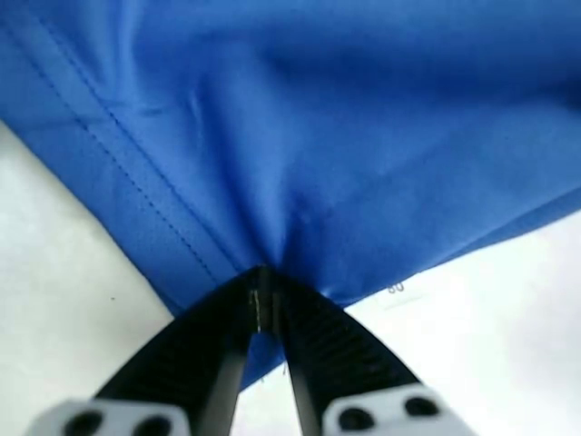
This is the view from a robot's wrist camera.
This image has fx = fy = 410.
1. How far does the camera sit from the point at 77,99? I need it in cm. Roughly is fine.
11
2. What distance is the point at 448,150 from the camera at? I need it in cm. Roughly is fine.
12
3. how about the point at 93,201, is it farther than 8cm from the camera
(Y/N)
Y
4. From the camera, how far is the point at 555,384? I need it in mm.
125
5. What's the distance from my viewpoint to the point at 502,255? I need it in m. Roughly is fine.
0.12
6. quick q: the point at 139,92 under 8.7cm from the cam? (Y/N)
N
